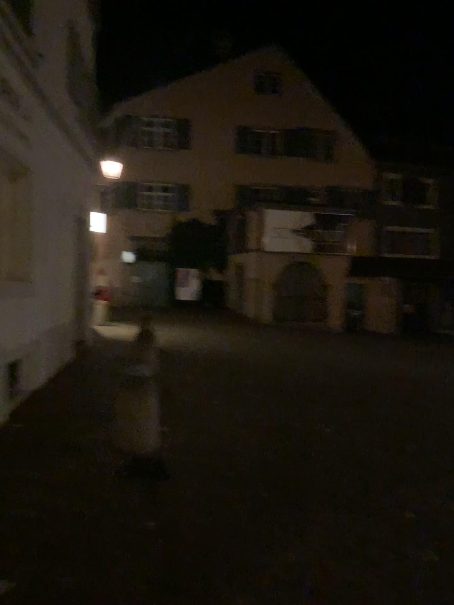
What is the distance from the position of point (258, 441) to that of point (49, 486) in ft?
6.47

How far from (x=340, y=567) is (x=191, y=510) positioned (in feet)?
3.32

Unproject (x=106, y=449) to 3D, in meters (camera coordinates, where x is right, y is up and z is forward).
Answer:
(-1.02, -1.31, 4.30)

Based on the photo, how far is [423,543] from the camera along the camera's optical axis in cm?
321

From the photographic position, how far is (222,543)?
2979 millimetres

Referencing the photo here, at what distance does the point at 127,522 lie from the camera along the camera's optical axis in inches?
123

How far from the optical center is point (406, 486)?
4055mm

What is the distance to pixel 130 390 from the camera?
439cm

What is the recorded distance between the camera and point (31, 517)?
3.07m

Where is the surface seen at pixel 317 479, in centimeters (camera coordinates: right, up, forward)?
(73, -148, 405)

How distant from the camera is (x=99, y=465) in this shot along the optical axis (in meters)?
3.94

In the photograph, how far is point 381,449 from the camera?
190 inches

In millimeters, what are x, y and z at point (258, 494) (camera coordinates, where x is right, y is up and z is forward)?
(233, -1455, 3697)

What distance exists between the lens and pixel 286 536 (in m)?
3.14
